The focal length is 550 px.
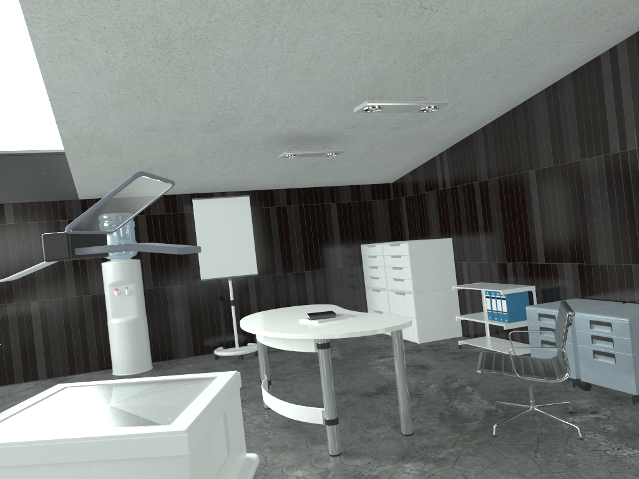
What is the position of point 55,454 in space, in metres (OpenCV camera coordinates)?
(-0.55, 0.45, 1.15)

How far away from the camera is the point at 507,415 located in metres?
3.75

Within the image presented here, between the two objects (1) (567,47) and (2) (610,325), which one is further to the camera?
(1) (567,47)

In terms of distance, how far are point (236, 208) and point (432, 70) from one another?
310 cm

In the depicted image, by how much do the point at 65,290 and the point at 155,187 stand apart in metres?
5.46

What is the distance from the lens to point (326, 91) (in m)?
4.33

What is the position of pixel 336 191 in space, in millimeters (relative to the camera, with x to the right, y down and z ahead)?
(231, -651, 7445)

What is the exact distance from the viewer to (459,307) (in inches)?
256

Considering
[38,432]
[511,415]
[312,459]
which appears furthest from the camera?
[511,415]

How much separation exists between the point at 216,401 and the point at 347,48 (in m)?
2.92

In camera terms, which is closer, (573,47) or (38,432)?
(38,432)

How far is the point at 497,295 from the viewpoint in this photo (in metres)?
5.31

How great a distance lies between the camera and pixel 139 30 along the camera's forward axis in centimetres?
315

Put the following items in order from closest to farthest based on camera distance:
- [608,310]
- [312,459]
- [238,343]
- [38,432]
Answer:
[38,432] < [312,459] < [608,310] < [238,343]

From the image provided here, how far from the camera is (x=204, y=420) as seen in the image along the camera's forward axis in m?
1.25

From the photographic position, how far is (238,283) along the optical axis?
6.93 meters

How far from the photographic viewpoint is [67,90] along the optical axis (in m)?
3.72

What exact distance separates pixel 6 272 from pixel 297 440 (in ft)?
13.7

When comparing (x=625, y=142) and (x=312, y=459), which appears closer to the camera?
(x=312, y=459)

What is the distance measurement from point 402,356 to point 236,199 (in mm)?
3605

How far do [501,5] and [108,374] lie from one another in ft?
17.4

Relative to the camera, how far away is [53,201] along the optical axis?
20.5 ft

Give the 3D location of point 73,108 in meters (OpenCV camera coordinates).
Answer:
(-1.78, -0.95, 4.00)
